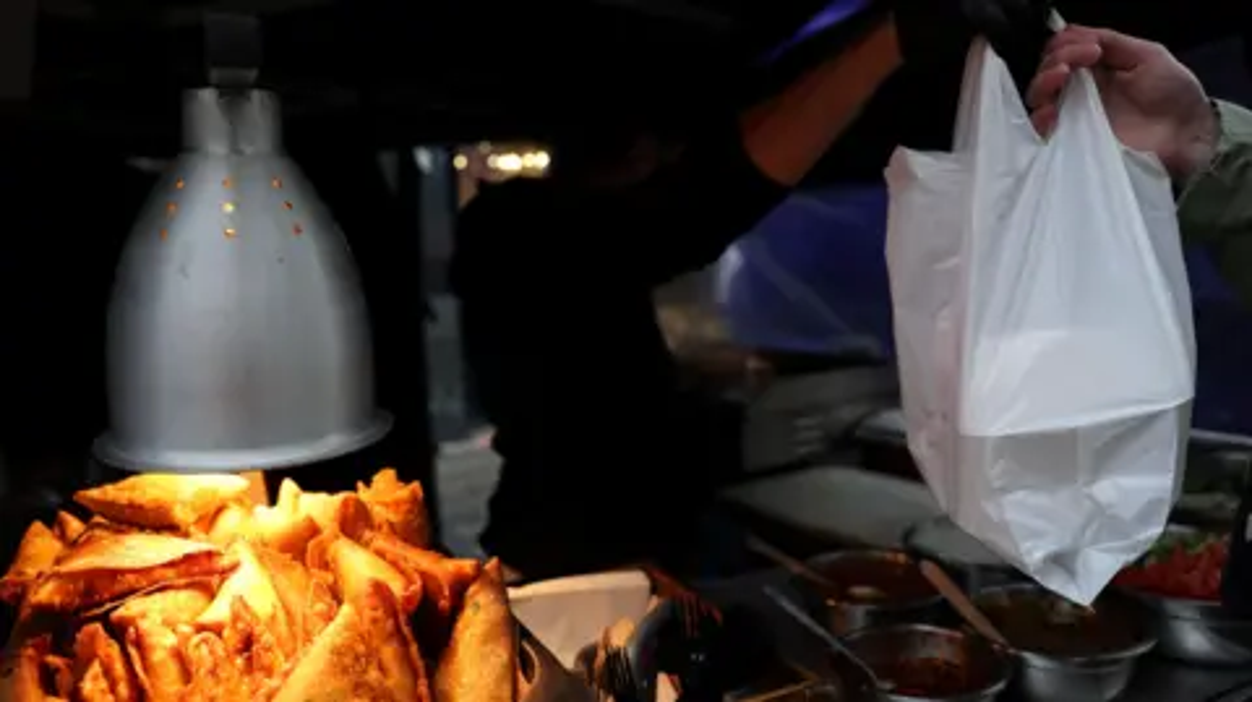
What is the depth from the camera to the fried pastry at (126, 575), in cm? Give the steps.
Opposite edges: (17, 605), (221, 548)
True size across the line of sight ≈ 18.1 cm
Size in pixels = √((221 - 17)² + (605 - 548)²) = 212 px
Focal length ≈ 1190 px
Distance from the camera = focal length · true size / size in pixels = 1190 · 18.1 / 212 = 101.6 cm
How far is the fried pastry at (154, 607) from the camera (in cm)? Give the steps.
Opposite edges: (108, 615), (211, 601)
True size across the line of sight ≈ 8.8 cm
Size in pixels = √((211 - 108)² + (615 - 601)²) = 104 px
Distance from the camera = focal length · true size / size in pixels = 1190 · 8.8 / 104 = 100.7 cm
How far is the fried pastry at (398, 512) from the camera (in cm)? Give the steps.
Opposite edges: (380, 470), (427, 547)
True size across the line of sight ≈ 9.2 cm
Size in pixels = √((427 - 380)² + (547 - 470)²) = 90 px
Distance from the camera = focal length · true size / size in pixels = 1190 · 9.2 / 90 = 121.6 cm
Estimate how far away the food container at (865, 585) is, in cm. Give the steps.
Opposite edges: (807, 601), (927, 580)
True size across the line of sight ≈ 17.7 cm
Size in pixels = √((927 - 807)² + (601 - 580)²) = 122 px
Distance from the camera = focal length · true size / size in pixels = 1190 · 17.7 / 122 = 172.6 cm
